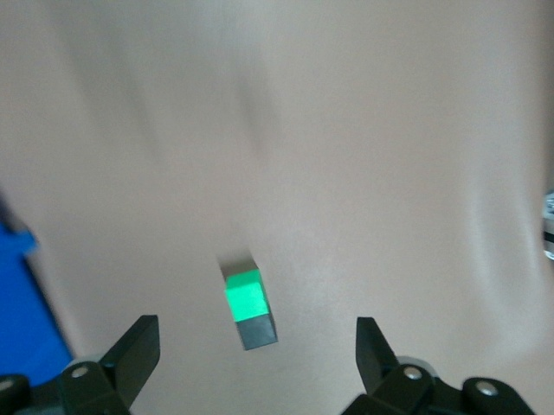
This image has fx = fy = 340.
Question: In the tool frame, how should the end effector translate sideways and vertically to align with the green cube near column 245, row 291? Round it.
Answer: It's 0.02 m to the left and 0.02 m down in the gripper's frame.

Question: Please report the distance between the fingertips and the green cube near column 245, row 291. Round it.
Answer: I'd put it at 0.14 m.

